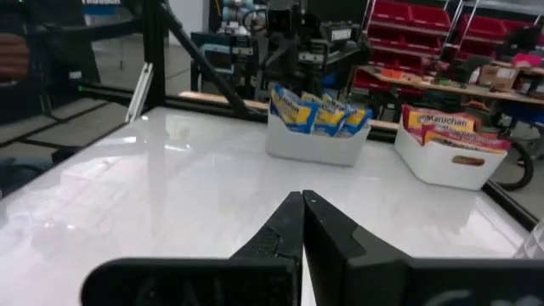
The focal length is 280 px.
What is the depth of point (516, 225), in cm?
42.6
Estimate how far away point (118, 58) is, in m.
4.023
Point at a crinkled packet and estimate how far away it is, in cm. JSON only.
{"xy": [295, 110], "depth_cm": 49.3}
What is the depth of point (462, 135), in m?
0.481
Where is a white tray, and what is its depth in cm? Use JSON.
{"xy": [427, 158], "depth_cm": 49.8}
